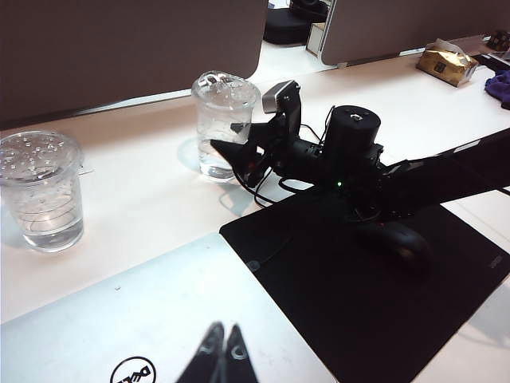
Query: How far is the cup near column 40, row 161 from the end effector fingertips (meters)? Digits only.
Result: 0.367
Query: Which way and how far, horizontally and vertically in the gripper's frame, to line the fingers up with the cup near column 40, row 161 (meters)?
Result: left: 0.224, then down: 0.076
